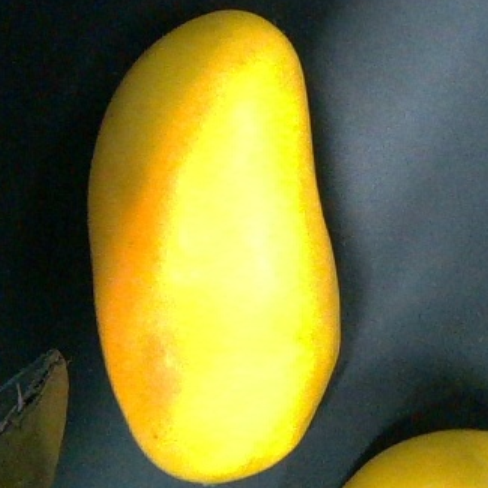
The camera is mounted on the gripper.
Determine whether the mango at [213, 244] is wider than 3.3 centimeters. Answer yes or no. Yes
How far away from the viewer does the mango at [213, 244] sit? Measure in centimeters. From the viewpoint of this photo, the mango at [213, 244] is 13.6 centimeters away.
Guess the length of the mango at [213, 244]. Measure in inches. At full length, the mango at [213, 244] measures close to 4.5 inches.
